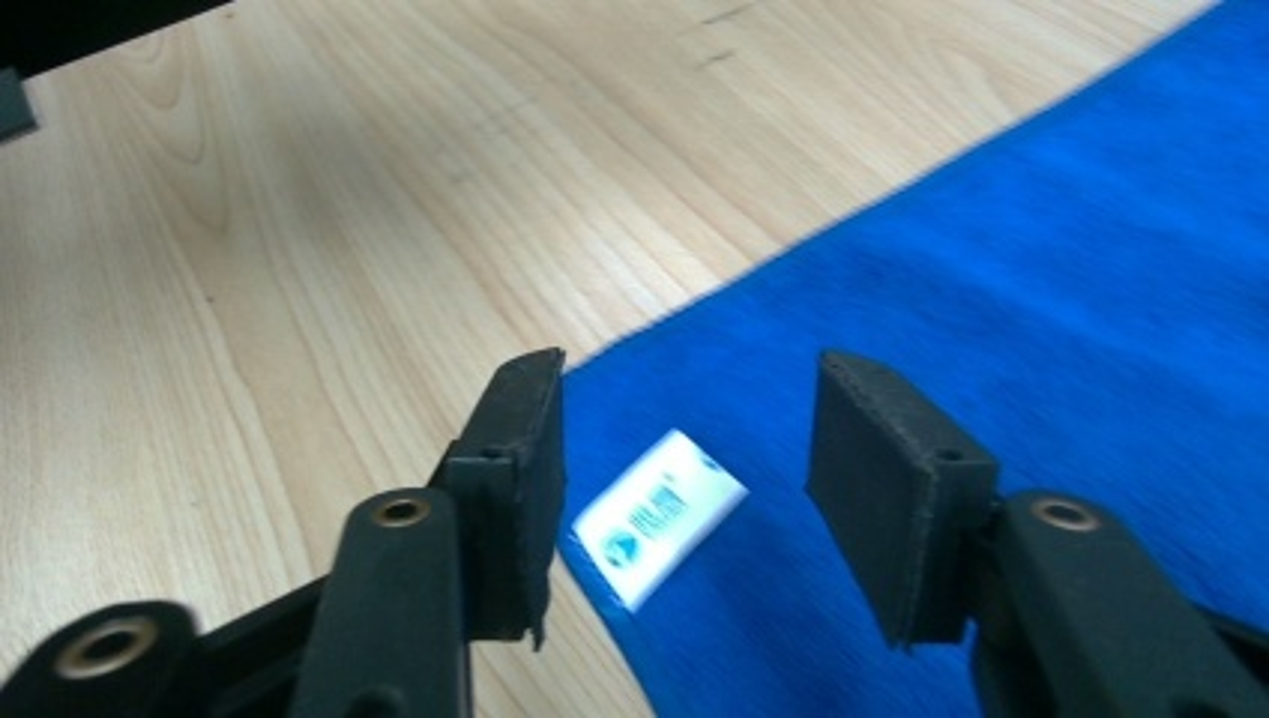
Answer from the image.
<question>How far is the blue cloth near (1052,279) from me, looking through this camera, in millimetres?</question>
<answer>167</answer>
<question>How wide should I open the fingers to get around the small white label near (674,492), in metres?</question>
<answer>0.022</answer>
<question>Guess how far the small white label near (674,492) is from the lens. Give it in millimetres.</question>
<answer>144</answer>
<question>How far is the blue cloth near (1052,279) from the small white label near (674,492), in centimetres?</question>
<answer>11.3</answer>
